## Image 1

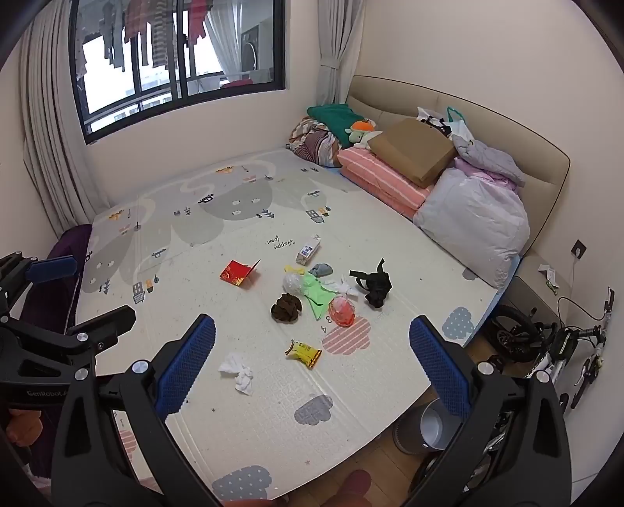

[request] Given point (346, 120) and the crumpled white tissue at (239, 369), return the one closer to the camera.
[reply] crumpled white tissue at (239, 369)
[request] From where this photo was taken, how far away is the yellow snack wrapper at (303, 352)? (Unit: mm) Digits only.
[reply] 596
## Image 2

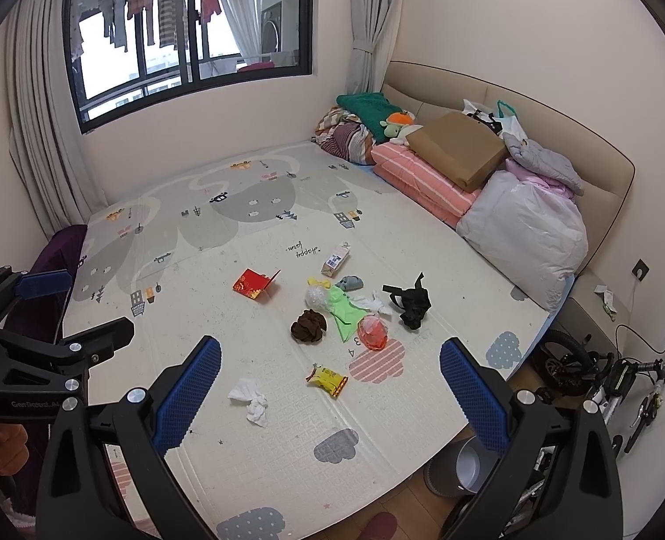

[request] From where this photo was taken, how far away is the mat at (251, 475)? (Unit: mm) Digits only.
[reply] 435
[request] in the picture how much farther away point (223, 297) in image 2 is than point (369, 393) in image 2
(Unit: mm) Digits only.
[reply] 171
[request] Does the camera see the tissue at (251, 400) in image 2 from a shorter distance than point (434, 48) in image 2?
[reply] yep
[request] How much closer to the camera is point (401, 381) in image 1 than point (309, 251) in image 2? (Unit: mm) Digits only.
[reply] 362
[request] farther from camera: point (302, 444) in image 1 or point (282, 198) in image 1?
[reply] point (282, 198) in image 1
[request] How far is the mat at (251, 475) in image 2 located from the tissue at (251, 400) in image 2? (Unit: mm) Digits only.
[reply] 182
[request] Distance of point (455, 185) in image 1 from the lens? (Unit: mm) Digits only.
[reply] 834
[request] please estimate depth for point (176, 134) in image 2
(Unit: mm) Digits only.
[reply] 1246
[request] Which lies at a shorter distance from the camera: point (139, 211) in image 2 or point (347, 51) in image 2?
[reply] point (139, 211) in image 2
